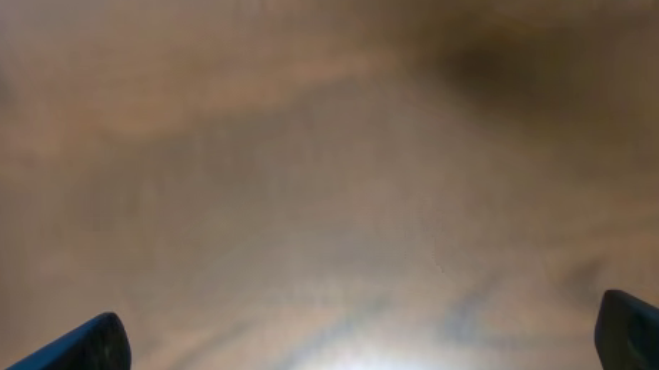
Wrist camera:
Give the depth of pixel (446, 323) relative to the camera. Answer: 13.5 inches
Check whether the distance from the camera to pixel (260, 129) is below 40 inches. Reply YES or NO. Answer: YES
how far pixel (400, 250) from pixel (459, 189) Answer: 2.6 inches
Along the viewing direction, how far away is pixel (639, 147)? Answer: 12.8 inches
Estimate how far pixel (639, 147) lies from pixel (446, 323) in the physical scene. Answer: 7.5 inches
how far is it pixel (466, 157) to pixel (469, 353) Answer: 5.7 inches
